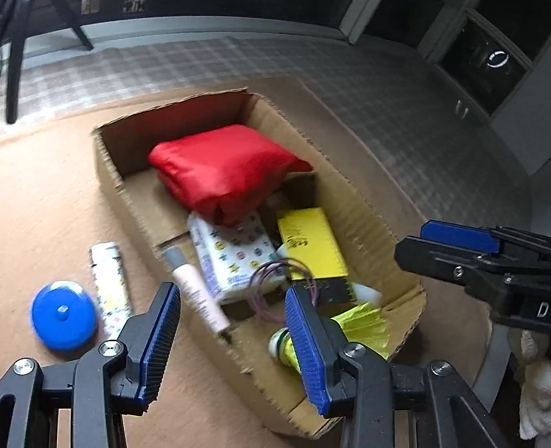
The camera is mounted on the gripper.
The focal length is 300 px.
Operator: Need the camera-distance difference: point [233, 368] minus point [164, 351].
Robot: 7.7 cm behind.
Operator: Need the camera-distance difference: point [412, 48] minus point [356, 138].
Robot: 68.8 cm behind.
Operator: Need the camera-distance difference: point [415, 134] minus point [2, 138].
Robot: 35.6 cm behind.
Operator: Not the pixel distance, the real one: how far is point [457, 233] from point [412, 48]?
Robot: Somewhere around 133.9 cm.
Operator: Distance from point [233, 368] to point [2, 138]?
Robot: Around 31.3 cm.
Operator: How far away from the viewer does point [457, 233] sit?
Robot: It's 18.5 cm away.
